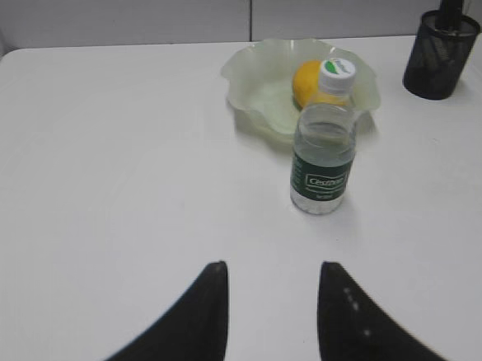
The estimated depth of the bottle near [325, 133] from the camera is 37.1 centimeters.
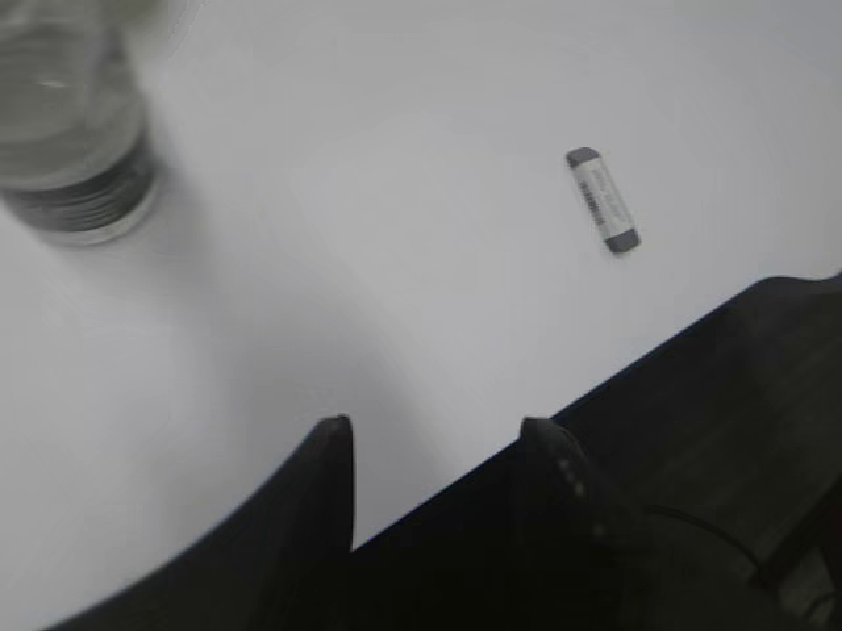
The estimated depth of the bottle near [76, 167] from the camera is 21.0 centimeters.
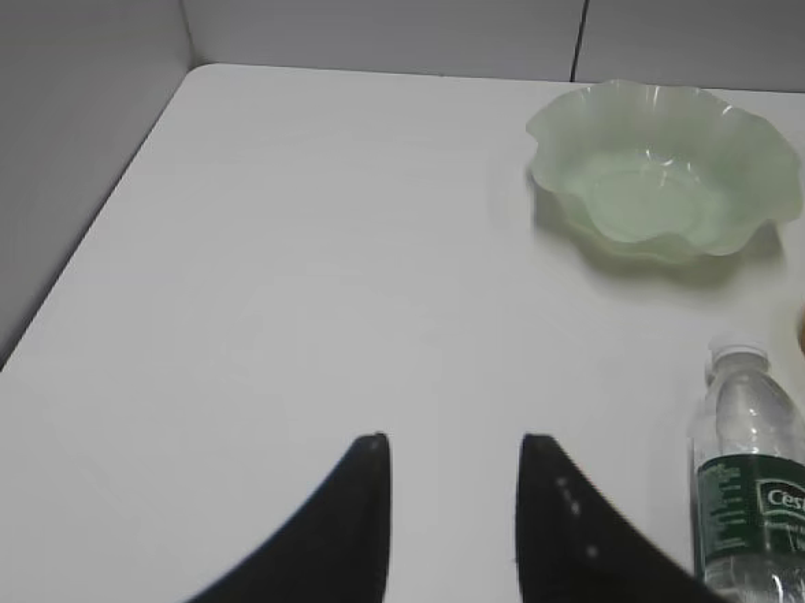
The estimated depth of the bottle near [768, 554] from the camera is 30.3 centimeters.
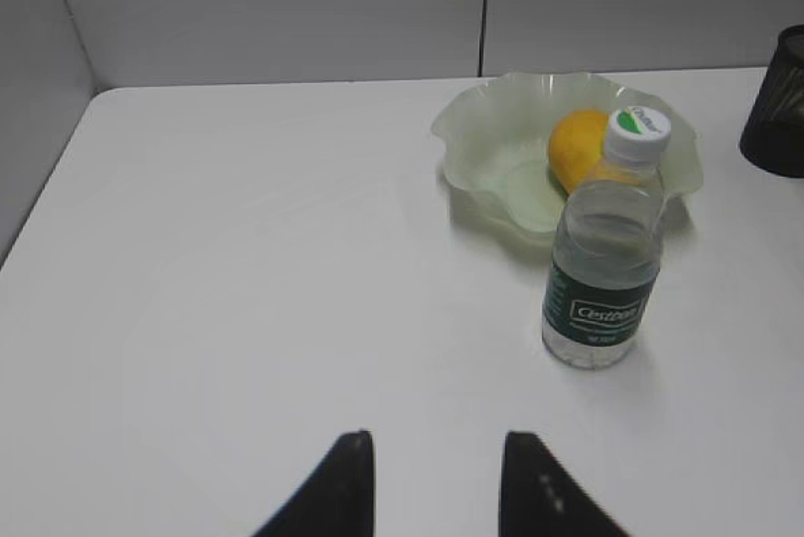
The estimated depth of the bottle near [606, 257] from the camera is 37.1 centimeters.
